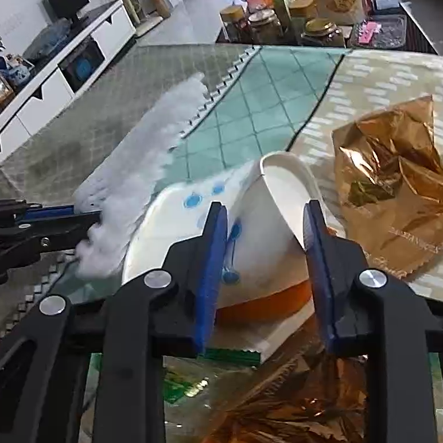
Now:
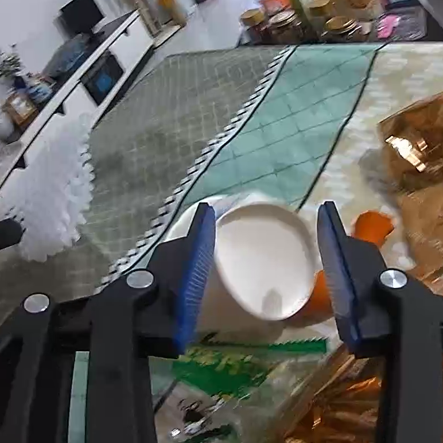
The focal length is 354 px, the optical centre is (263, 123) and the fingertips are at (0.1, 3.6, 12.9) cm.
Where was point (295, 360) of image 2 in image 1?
[223, 370]
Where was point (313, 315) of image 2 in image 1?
[248, 323]
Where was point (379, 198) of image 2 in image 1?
[326, 209]
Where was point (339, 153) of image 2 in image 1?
[291, 159]
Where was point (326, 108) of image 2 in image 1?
[284, 111]
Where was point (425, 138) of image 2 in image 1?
[379, 150]
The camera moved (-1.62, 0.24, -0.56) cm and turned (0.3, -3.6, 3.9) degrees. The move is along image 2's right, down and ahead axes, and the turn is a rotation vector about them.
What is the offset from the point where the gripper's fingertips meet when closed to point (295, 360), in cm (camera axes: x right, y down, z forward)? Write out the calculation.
In image 1: (223, 370)
Lens distortion: too large to triangulate
Estimated depth: about 11.3 cm
Right of the camera: about 1.2 cm
Down from the camera: about 9.1 cm
Offset = (right, down, depth) - fingertips = (1.2, 9.1, 11.3) - (0.1, 3.6, 12.9) = (1.1, 5.5, -1.6) cm
If I closed now, would that point be between the fingertips? no
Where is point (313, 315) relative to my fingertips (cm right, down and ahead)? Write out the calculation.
In image 1: (248, 323)
Lens distortion: too large to triangulate
Estimated depth: about 15.2 cm
Right of the camera: about 2.4 cm
Down from the camera: about 9.3 cm
Offset = (right, down, depth) - fingertips = (2.4, 9.3, 15.2) - (0.1, 3.6, 12.9) = (2.3, 5.7, 2.3) cm
If I closed now, would that point be between the fingertips? no
